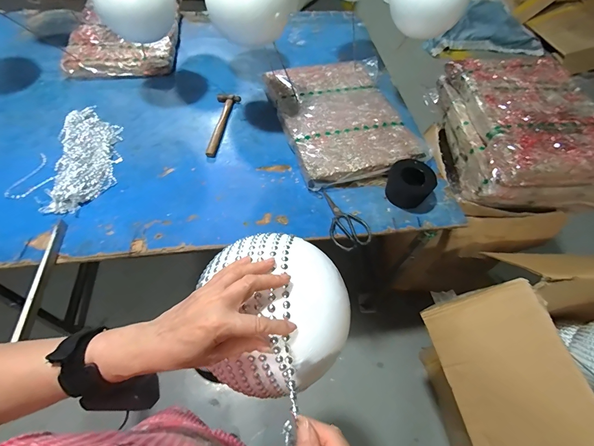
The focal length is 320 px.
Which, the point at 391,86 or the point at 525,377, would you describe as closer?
the point at 525,377

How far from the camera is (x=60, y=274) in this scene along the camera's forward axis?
0.700 metres

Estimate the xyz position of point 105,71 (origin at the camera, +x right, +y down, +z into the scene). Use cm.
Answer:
(-66.5, -52.6, 109.4)

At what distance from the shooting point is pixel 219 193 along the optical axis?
32.91 inches

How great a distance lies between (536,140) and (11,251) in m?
1.320

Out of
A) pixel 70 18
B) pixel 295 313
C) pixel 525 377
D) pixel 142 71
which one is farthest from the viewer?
pixel 70 18

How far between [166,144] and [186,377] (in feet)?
2.917

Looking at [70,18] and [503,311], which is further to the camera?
[70,18]

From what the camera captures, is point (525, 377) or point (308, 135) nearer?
point (525, 377)

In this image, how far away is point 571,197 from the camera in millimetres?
868

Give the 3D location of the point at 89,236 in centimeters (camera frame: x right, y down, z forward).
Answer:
(-48.7, 3.1, 74.1)

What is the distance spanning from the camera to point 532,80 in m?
1.017

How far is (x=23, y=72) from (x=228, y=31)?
887 millimetres

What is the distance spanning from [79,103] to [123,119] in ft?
0.584

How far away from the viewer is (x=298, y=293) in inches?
13.00

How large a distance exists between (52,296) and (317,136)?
74.9 cm

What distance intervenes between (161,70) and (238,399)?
1.249m

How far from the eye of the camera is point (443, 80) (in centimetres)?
111.8

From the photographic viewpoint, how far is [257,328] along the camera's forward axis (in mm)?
284

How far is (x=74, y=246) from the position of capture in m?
0.726

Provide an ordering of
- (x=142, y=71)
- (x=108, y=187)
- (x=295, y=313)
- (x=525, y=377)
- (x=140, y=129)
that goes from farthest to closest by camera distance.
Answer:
(x=142, y=71) > (x=140, y=129) > (x=108, y=187) > (x=525, y=377) > (x=295, y=313)

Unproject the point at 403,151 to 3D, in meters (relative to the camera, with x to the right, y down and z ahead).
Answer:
(0.301, -0.201, 0.887)

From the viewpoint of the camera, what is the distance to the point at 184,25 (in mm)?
1355
